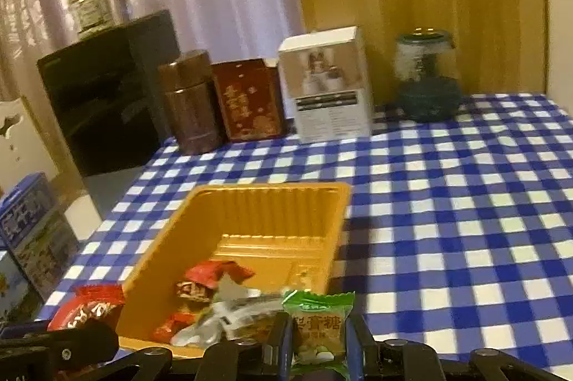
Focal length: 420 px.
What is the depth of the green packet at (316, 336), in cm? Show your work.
Real size ≈ 2.7 cm
Endpoints: (314, 370), (319, 294)
Size in pixels = sqrt((319 - 314)^2 + (370 - 294)^2) = 76 px
Depth = focal length * real size / size in pixels = 420 * 2.7 / 76 = 14.9 cm
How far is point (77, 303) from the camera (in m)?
0.19
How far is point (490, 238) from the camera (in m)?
0.46
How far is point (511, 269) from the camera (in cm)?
40.9
